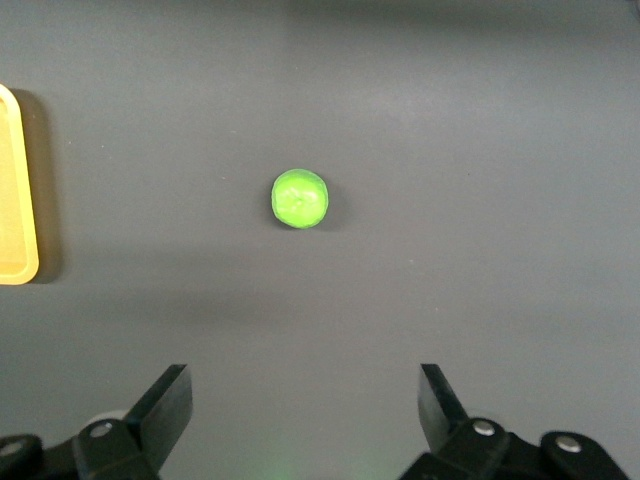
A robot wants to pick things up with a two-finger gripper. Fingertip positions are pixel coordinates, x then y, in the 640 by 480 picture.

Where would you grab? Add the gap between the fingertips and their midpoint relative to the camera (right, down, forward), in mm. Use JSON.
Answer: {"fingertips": [[265, 192], [334, 204]], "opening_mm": 90, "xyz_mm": [-29, -56, 498]}

